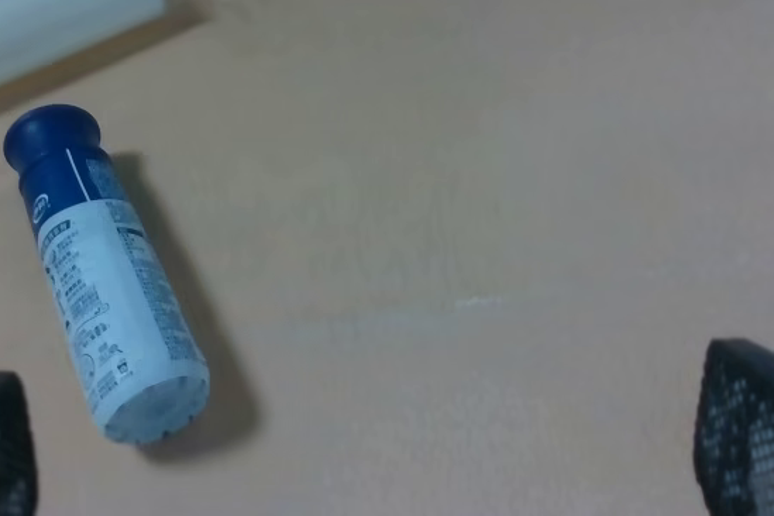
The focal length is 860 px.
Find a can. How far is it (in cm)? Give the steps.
Pixel: (140, 364)
Edges: (53, 289), (154, 254)
Size in the image = √((154 - 53)² + (289 - 254)²) = 107 px
Physical size ≈ 4.6 cm
Depth = focal length × physical size / size in the image = 860 × 4.6 / 107 = 37.0 cm
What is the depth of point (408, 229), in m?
0.438
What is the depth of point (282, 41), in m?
0.538
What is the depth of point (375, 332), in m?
0.400
